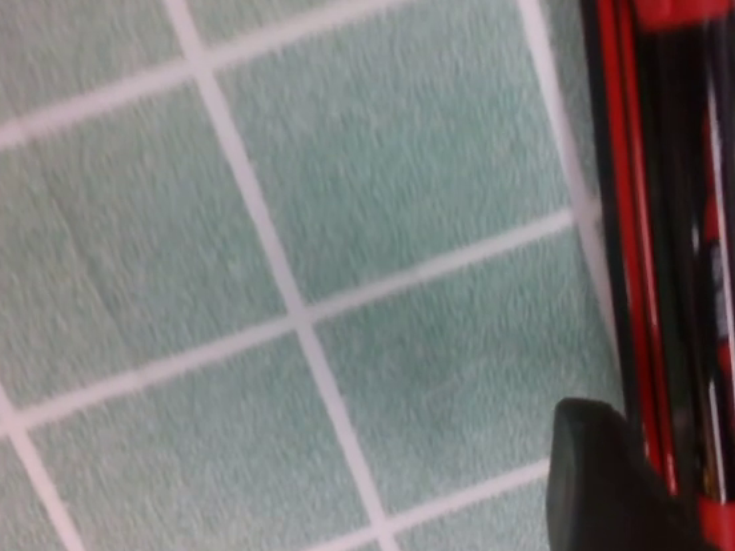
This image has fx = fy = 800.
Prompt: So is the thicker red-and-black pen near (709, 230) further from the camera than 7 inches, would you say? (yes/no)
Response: No.

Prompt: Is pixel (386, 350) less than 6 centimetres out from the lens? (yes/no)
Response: No.

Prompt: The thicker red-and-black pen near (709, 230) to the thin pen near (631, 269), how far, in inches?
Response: Looks like 0.5 inches.

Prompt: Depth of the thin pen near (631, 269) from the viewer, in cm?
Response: Around 11.9 centimetres.

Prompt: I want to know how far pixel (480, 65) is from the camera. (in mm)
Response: Approximately 114 millimetres.

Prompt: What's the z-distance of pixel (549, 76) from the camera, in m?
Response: Somewhere near 0.116 metres.

